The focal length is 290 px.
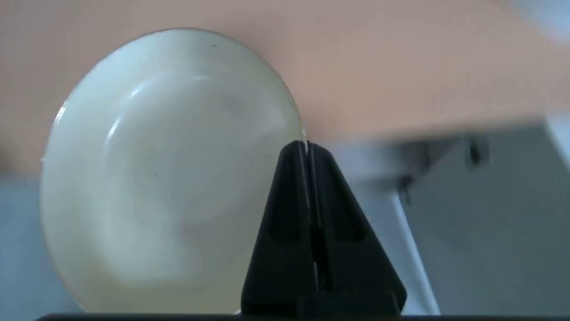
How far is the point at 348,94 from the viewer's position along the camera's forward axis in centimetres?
23.5

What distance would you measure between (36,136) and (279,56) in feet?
0.844

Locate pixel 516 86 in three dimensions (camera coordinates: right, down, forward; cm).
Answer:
(17.2, -5.4, 21.2)

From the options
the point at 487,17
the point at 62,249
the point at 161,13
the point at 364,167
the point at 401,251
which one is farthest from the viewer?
the point at 401,251

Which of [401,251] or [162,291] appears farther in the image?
[401,251]

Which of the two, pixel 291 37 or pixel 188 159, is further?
pixel 291 37

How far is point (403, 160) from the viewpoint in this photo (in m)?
0.559

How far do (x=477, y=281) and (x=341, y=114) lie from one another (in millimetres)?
396

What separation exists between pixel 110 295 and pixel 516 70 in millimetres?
301

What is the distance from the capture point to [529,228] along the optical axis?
0.890ft

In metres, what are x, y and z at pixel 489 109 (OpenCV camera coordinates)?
(0.152, -0.037, 0.211)

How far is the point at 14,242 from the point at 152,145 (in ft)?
2.108

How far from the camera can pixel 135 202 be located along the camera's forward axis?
15.9 cm

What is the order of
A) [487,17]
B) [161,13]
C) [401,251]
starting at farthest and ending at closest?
1. [401,251]
2. [161,13]
3. [487,17]

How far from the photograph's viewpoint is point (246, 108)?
0.150m

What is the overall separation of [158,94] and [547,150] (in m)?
0.281

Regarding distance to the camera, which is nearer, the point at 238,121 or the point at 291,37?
the point at 238,121

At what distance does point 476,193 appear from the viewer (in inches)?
13.88

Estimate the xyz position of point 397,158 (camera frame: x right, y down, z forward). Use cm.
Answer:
(22.2, -0.2, 56.3)

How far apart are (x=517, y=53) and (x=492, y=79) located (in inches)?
1.13

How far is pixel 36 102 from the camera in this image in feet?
0.999

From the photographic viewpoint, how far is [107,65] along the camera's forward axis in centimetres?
14.9

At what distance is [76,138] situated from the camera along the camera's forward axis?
15.1 centimetres
